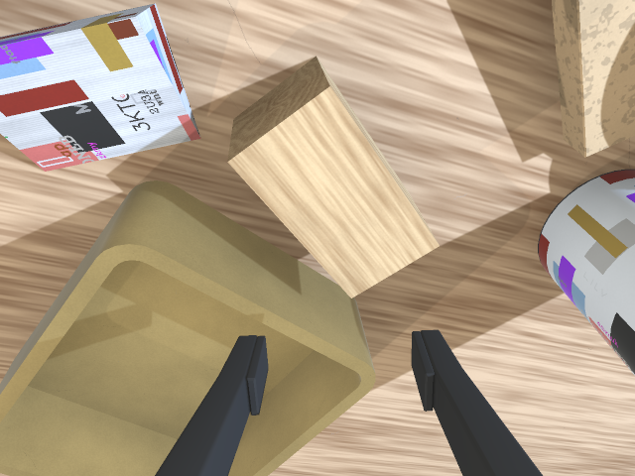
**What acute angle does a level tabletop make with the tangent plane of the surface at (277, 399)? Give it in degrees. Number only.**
90

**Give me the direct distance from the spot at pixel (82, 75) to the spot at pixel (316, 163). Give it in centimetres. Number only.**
8.0

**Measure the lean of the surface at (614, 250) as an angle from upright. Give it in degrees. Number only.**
0

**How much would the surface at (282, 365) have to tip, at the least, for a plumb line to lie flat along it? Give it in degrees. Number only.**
90

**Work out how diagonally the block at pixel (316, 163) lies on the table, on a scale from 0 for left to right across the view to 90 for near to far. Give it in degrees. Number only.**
55

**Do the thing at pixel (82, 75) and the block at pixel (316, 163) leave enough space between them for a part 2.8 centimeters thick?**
No.

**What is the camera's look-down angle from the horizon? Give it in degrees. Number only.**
57

